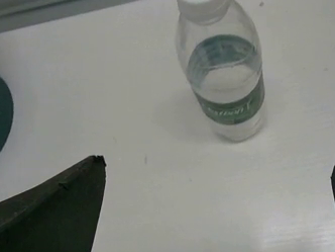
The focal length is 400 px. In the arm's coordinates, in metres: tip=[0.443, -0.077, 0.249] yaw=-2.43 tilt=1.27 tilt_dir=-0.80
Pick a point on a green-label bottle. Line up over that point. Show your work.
Green-label bottle: pixel (221, 62)
Spot straight below the gripper: (269, 236)
Gap right in the picture ≈ -0.015 m
Gap up in the picture ≈ 0.099 m
Picture right, in the arm's axes = (cos(yaw), sin(yaw)) = (cos(-2.43), sin(-2.43)) = (-0.757, -0.653)
Picture up, in the arm's axes = (-sin(yaw), cos(yaw)) = (0.653, -0.757)
Move = gap right × picture right + gap up × picture up = -0.015 × (-0.757, -0.653) + 0.099 × (0.653, -0.757) = (0.076, -0.065) m
Target = tip + move = (0.443, -0.077) + (0.076, -0.065) = (0.519, -0.142) m
Length of the move = √(0.076² + (-0.065)²) = 0.100 m
Already lined up (within 0.02 m)? 0.100 ≥ 0.02, so no
